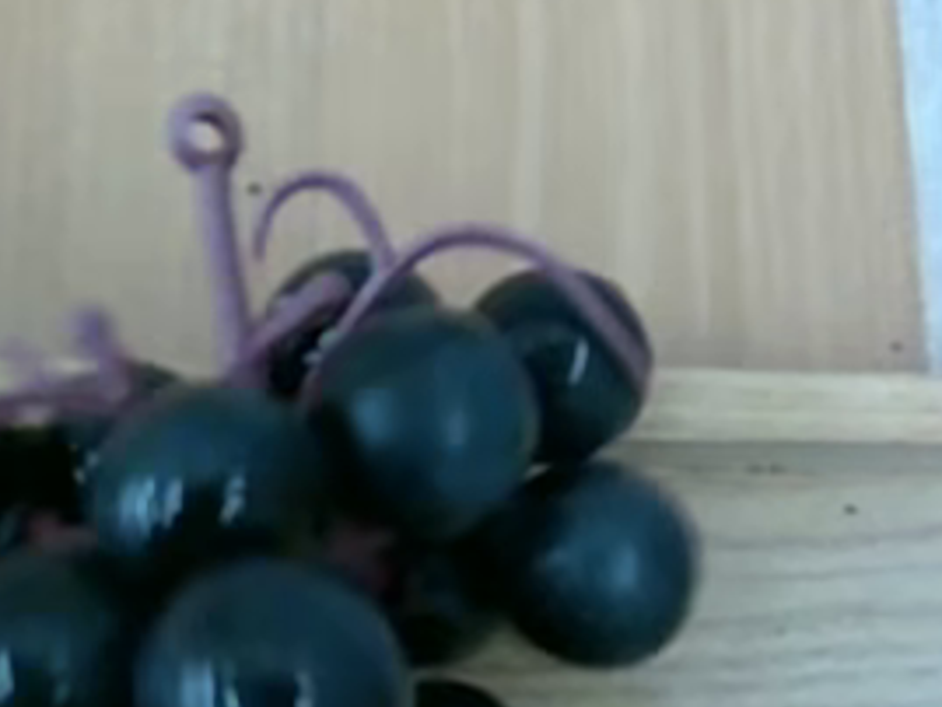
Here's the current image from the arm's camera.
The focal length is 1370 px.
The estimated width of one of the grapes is 2.0 centimetres.
